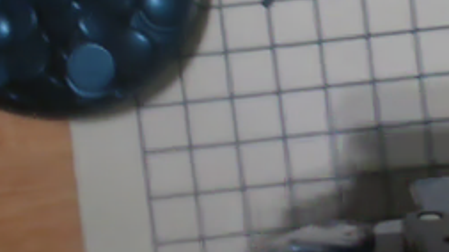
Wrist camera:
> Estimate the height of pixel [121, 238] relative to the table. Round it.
0cm
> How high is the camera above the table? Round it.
40cm
